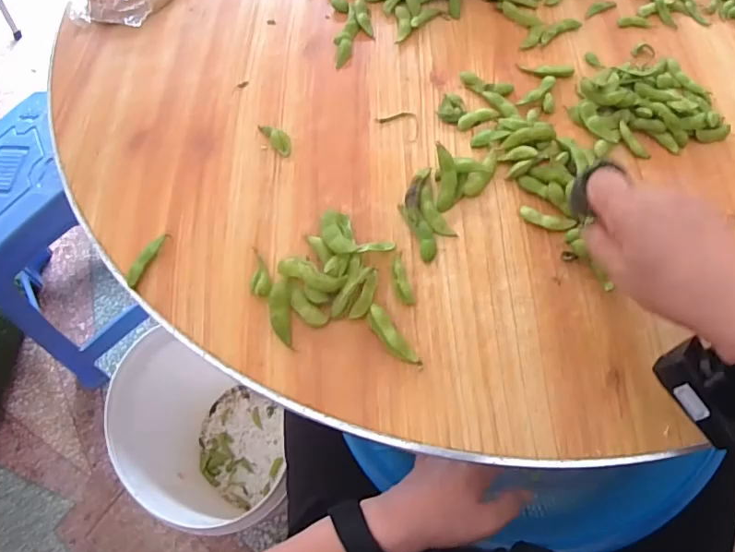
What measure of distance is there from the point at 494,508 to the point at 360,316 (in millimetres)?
171

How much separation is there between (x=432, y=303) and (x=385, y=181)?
10.4cm

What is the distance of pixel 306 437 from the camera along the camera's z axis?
624 millimetres

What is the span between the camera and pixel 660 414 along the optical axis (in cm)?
34.5

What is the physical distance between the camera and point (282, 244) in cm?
41.6

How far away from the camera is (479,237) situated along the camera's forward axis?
406 millimetres

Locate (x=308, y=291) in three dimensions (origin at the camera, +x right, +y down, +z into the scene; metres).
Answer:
(-0.041, 0.011, 0.392)

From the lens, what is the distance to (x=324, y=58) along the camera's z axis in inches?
19.11

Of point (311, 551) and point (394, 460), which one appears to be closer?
point (311, 551)

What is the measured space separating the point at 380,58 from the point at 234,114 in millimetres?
138

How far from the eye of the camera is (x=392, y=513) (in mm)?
366

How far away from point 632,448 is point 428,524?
0.491 feet

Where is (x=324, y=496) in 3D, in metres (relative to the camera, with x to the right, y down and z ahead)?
(-0.054, 0.231, 0.570)

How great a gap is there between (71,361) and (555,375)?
1098mm

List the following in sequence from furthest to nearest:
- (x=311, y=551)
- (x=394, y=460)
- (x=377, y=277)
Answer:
(x=394, y=460)
(x=377, y=277)
(x=311, y=551)

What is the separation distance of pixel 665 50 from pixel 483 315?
340 mm

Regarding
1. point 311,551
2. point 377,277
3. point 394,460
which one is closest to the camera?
point 311,551

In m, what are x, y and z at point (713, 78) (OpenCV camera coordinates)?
(0.334, -0.199, 0.459)

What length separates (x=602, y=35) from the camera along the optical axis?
0.480 m

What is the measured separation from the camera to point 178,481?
937 millimetres

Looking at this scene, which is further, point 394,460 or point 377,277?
point 394,460

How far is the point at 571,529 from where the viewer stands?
0.410 m
